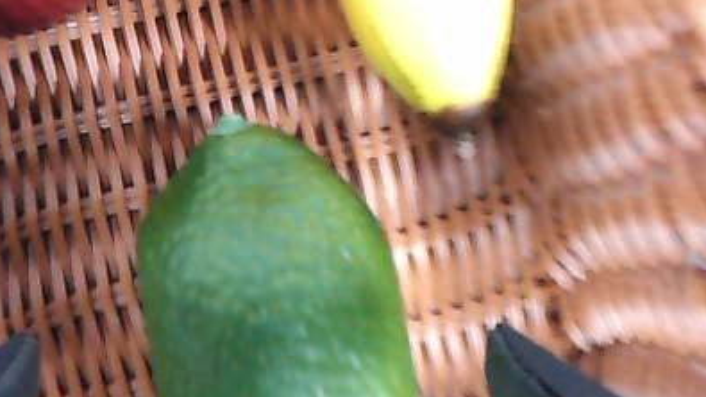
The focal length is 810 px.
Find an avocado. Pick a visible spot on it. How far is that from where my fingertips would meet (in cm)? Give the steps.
Where the fingertips would meet: pixel (271, 351), depth ≈ 12.3 cm
Avocado: pixel (279, 342), depth ≈ 13.9 cm
Ahead = object depth - fingertip depth = 13.9 - 12.3 = 1.6 cm
Right of the fingertips ≈ 0.1 cm
Down from the fingertips ≈ 0.2 cm
Distance = √(ahead² + right² + down²) = √(1.6² + 0.1² + 0.2²) = 1.6 cm
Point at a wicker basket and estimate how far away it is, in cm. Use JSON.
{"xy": [608, 174], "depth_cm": 17.2}
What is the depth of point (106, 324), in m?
0.194
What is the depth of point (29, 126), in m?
0.196
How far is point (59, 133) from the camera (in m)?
0.197
